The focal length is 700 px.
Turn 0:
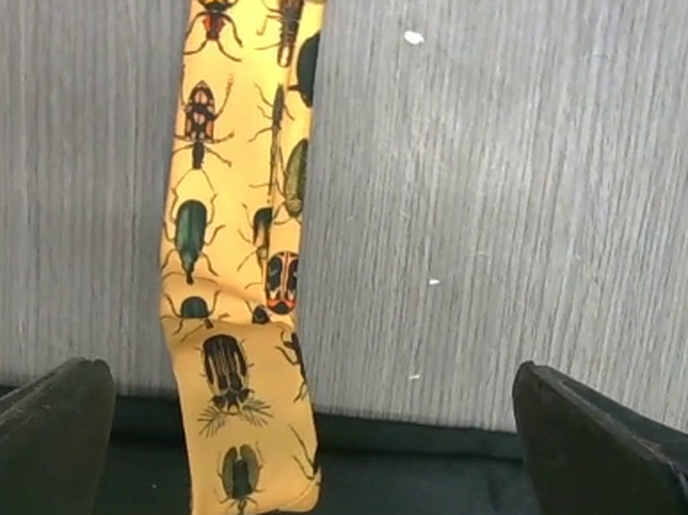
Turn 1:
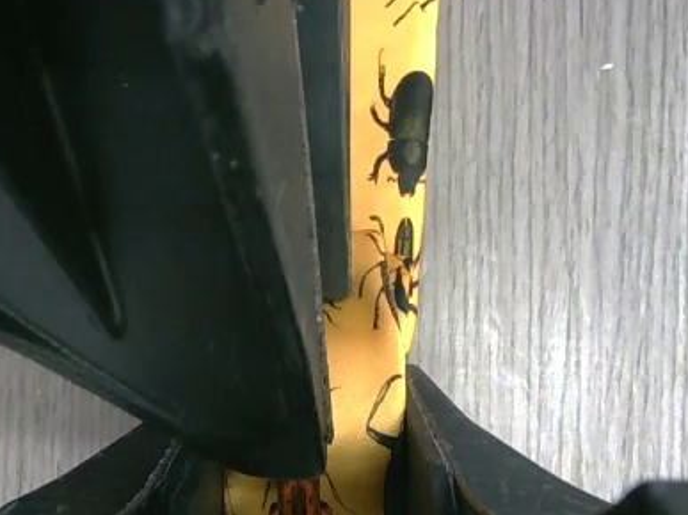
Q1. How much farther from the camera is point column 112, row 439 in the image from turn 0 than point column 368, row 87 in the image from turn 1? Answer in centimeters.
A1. 10.6 centimeters

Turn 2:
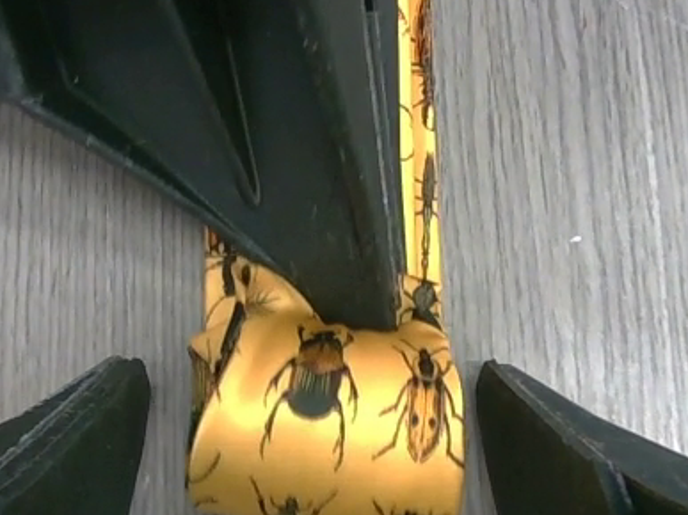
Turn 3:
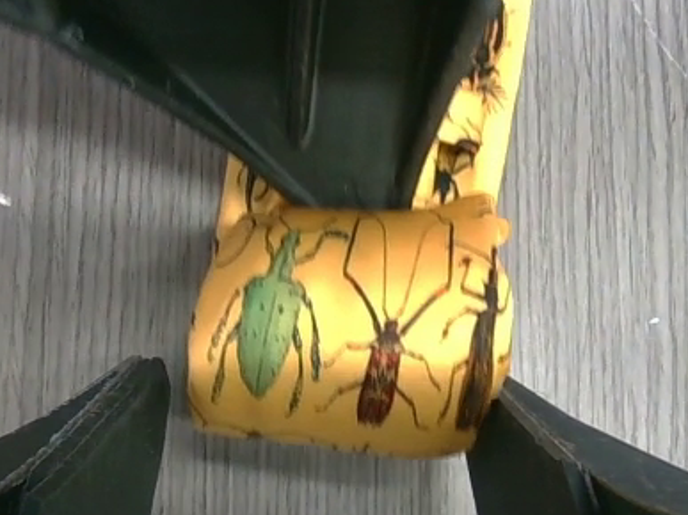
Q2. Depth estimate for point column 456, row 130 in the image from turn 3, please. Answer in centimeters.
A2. About 13.6 centimeters

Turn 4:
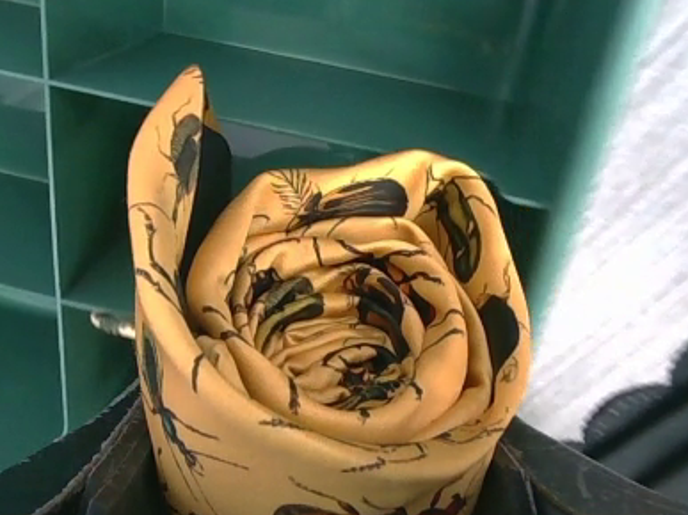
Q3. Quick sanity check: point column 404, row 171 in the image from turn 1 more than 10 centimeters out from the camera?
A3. Yes

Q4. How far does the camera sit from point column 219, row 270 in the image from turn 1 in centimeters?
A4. About 5.9 centimeters

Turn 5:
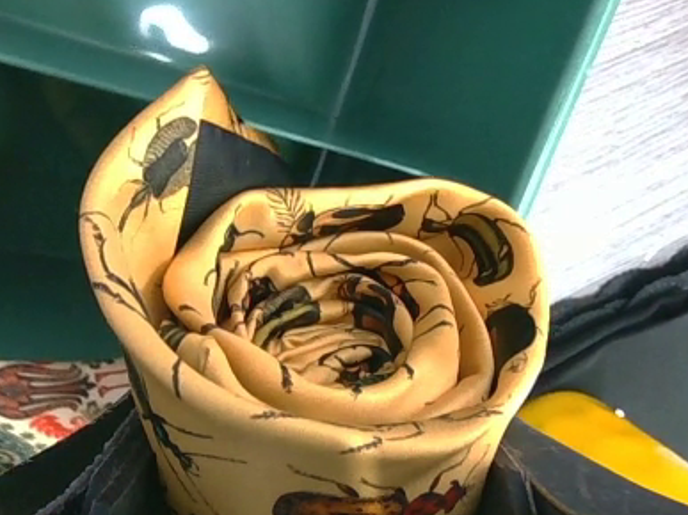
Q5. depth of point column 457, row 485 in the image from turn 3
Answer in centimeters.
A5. About 15.8 centimeters

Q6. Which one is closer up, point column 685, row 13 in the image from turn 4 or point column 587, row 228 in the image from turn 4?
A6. Point column 685, row 13 in the image from turn 4

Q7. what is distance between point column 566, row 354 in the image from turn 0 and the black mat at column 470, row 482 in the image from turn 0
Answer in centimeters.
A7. About 5.6 centimeters

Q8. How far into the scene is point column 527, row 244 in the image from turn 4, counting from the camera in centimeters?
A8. About 14.7 centimeters

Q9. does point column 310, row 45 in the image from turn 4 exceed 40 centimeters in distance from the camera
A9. No

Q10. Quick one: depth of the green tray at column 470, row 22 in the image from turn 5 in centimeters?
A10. About 17.4 centimeters

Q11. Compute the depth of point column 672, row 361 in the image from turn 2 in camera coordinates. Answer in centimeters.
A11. About 15.2 centimeters

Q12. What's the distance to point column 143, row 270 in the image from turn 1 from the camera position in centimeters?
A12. About 6.0 centimeters

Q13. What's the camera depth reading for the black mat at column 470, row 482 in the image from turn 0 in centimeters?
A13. About 23.9 centimeters

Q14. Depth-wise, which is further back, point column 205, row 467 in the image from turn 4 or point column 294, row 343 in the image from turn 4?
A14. Point column 294, row 343 in the image from turn 4

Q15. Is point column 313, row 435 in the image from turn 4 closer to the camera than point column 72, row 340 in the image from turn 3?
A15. Yes

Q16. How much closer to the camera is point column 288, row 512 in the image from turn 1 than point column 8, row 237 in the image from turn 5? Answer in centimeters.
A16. 7.1 centimeters

